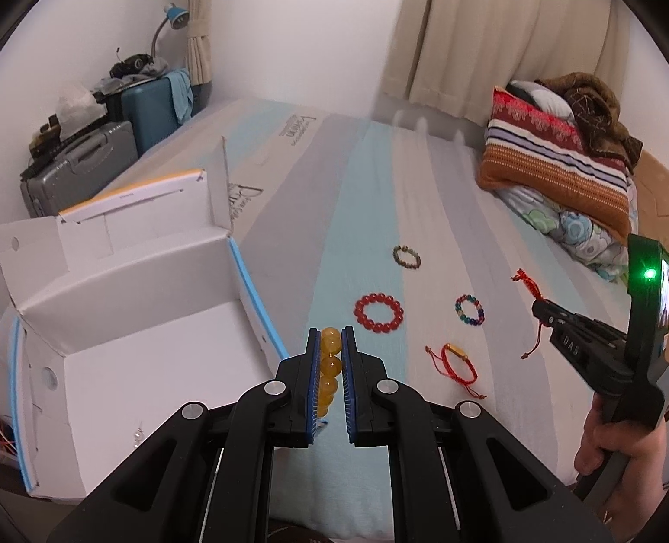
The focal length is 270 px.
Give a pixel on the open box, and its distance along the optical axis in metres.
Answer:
[129, 336], 0.289 metres

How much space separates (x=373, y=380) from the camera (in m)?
0.082

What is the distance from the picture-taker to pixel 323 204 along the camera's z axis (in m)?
0.594

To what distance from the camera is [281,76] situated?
3.172 ft

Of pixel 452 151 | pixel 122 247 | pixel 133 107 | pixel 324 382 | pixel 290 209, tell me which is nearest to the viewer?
pixel 324 382

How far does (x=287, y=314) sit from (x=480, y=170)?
0.885 m

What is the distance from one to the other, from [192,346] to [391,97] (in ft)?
4.003

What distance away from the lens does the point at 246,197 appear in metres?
0.572

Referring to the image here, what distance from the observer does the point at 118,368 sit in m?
0.256

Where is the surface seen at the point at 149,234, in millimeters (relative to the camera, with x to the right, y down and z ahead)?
(-354, -73, 416)

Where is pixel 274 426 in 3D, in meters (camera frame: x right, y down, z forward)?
(-0.016, 0.042, 0.062)

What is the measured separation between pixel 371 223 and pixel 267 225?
0.223 m

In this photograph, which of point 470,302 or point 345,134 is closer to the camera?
point 470,302

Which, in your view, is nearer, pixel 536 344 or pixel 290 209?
pixel 536 344

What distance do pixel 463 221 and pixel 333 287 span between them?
46.2 centimetres

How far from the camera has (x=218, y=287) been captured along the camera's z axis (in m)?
0.335

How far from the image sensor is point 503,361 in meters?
0.364

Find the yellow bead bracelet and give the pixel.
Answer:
(331, 358)

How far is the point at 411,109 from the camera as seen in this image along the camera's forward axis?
1.035 metres
